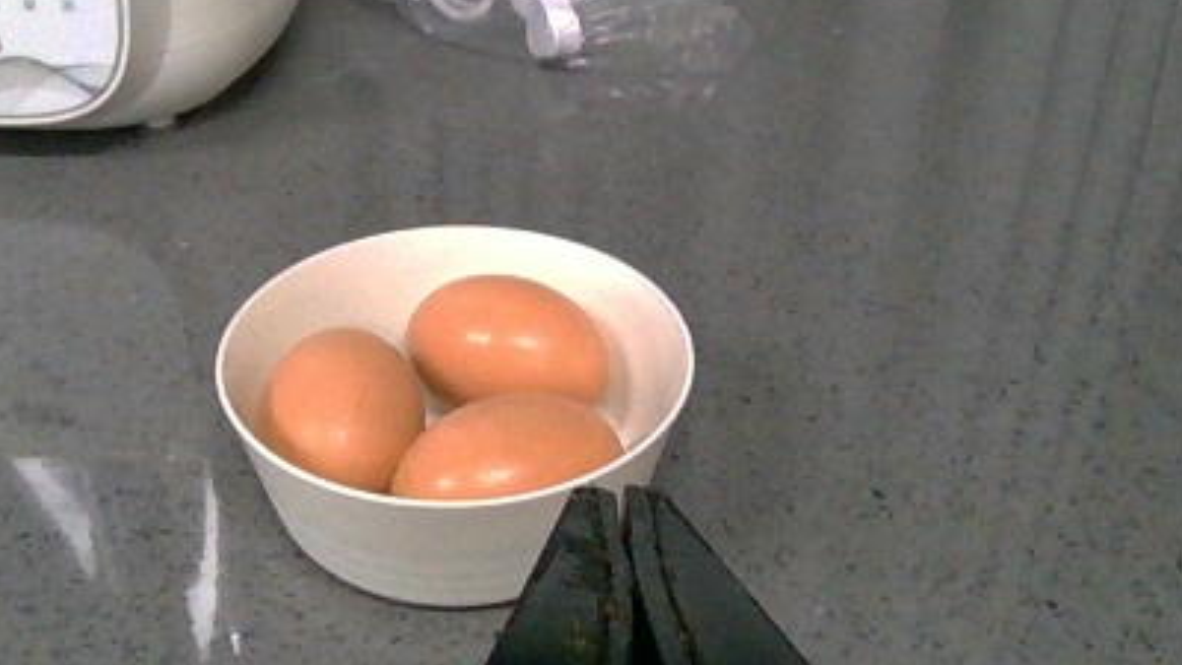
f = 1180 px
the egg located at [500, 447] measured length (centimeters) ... 5.1
